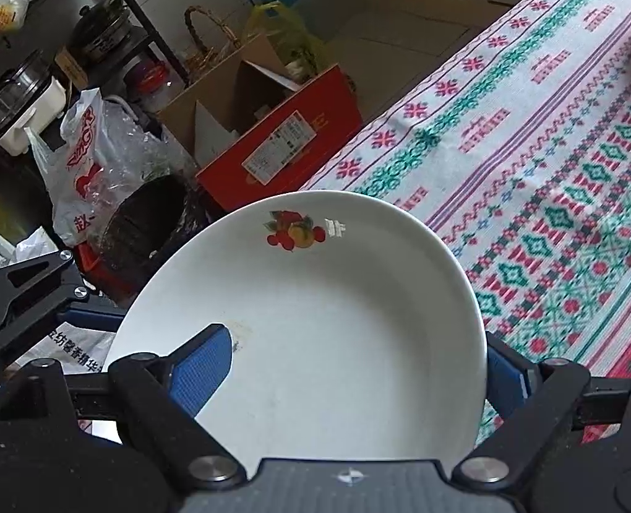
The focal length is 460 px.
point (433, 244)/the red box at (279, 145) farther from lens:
red box at (279, 145)
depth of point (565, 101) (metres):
0.225
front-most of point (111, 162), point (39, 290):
point (39, 290)
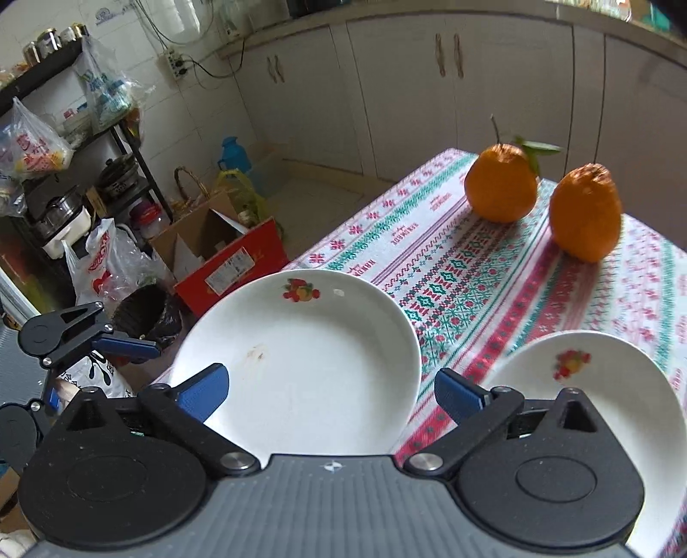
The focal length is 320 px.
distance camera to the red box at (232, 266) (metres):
0.777
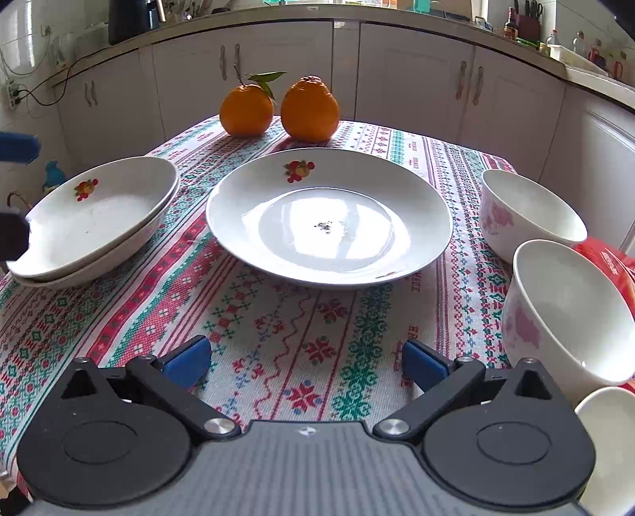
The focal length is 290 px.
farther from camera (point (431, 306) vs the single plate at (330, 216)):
single plate at (330, 216)
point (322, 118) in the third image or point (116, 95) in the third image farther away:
point (116, 95) in the third image
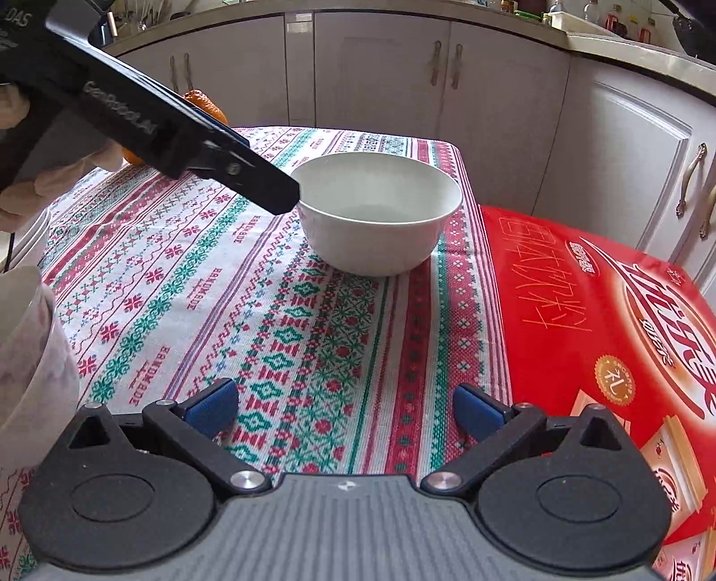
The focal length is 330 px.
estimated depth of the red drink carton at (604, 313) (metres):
0.209
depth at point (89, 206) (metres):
0.306
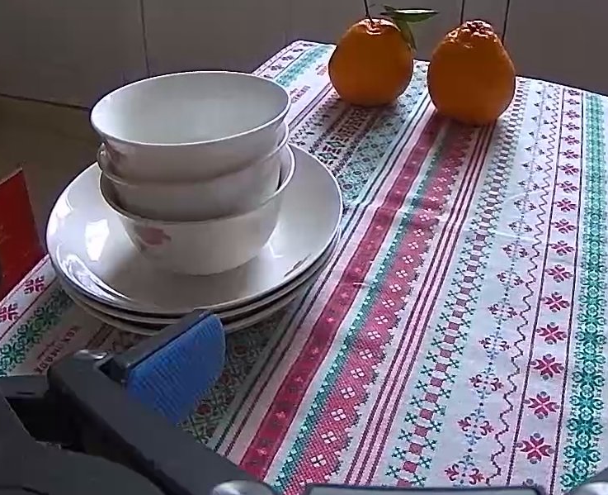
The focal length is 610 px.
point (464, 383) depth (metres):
0.317
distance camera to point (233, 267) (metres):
0.346
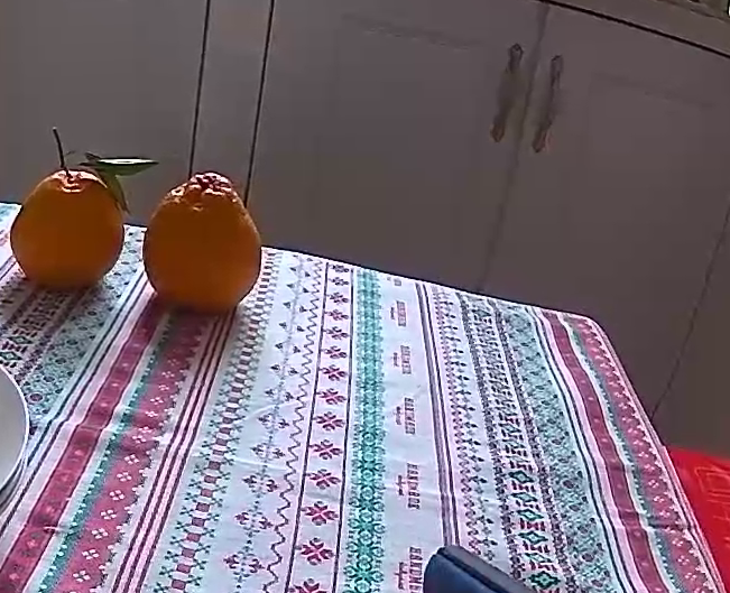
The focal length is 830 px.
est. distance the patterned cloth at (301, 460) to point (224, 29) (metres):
0.834
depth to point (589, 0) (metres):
1.097
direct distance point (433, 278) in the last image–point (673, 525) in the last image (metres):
0.847
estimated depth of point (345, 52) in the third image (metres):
0.769
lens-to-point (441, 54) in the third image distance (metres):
0.683
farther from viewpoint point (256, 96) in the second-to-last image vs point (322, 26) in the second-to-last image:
point (322, 26) in the second-to-last image
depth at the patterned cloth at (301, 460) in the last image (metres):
0.446
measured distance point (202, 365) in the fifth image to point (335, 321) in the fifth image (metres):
0.230
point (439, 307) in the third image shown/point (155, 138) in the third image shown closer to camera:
point (439, 307) in the third image shown
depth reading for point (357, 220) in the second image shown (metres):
0.352
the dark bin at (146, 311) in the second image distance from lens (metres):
0.905
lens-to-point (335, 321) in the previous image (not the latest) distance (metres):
0.357
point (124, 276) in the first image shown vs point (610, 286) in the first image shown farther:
point (124, 276) in the first image shown
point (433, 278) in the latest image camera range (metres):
1.298
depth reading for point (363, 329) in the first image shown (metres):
0.168
